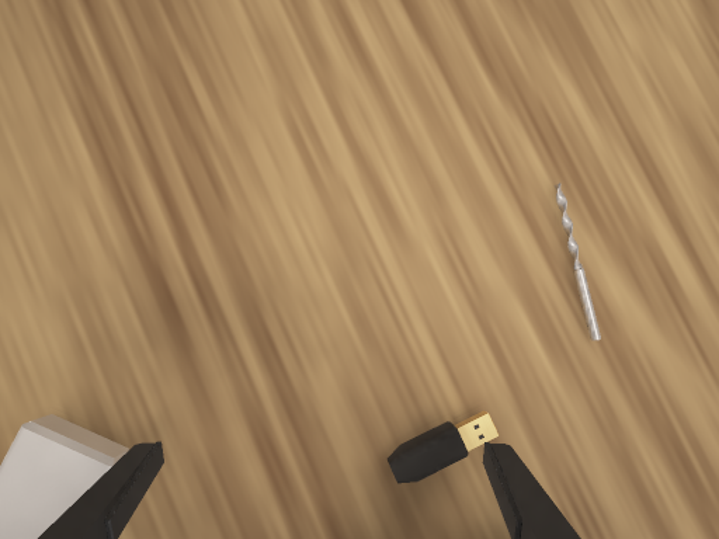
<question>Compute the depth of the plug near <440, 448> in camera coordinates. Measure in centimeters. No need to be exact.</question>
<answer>14</answer>
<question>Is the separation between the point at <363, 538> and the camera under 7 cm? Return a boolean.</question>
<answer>false</answer>
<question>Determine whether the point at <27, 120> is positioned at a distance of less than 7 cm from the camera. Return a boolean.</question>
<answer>false</answer>
